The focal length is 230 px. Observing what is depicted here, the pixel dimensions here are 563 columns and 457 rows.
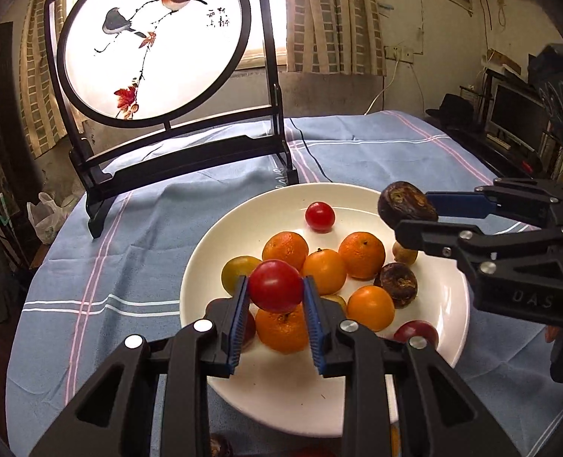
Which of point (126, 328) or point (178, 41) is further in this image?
point (178, 41)

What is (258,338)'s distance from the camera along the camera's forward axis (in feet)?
0.550

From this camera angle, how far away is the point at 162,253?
253mm

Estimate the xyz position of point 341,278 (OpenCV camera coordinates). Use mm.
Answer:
(48, 40, 178)

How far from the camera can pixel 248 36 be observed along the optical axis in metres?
0.241

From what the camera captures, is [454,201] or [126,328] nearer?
[454,201]

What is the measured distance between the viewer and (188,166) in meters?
0.339

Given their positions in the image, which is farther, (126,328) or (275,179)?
(275,179)

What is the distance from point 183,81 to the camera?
0.257 metres

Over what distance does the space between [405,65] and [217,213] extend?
1205mm

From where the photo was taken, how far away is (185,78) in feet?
0.837

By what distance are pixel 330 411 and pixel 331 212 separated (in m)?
0.188

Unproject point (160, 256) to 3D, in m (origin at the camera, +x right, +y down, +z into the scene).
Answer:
(-0.146, 0.034, 0.250)

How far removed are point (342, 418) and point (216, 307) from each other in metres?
0.111

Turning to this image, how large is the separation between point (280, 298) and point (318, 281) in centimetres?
7.1

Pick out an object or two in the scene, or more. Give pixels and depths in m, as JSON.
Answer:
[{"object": "white plate", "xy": [353, 193], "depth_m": 0.262}, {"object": "red tomato", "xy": [275, 287], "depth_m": 0.110}]

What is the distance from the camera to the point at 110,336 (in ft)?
0.530

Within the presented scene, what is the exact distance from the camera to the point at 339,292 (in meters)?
0.196
